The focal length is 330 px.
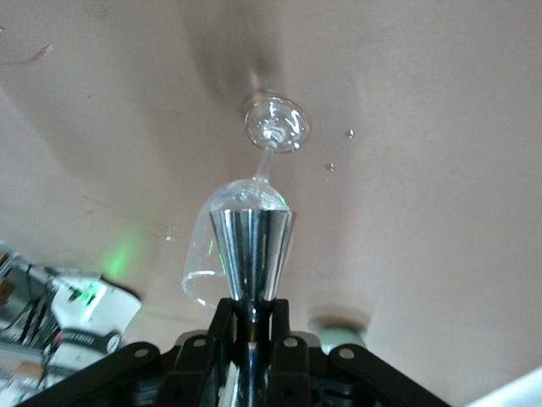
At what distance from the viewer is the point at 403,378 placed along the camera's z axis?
0.098 meters

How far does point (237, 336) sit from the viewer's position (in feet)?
0.478

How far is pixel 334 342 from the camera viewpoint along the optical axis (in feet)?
2.270

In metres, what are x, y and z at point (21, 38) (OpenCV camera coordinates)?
(-0.250, -0.167, 0.324)

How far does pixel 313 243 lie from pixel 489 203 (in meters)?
0.235

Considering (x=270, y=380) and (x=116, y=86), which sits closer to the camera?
(x=270, y=380)

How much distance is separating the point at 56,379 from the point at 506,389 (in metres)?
1.066

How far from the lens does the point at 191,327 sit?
0.930 meters

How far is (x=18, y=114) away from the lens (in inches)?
15.98

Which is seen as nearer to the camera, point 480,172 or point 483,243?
point 480,172

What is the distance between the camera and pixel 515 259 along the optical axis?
44.2cm

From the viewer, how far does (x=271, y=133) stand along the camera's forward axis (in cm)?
34.9

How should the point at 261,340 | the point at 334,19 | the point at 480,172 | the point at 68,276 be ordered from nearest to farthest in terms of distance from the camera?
the point at 261,340, the point at 334,19, the point at 480,172, the point at 68,276

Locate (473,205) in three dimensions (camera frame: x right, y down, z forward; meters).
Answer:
(0.234, -0.002, 0.382)

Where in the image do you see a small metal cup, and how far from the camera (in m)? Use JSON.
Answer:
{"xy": [251, 252], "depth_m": 0.141}

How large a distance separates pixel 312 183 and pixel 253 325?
28.0cm

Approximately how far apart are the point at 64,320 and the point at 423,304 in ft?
2.516

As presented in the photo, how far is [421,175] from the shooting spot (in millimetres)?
363
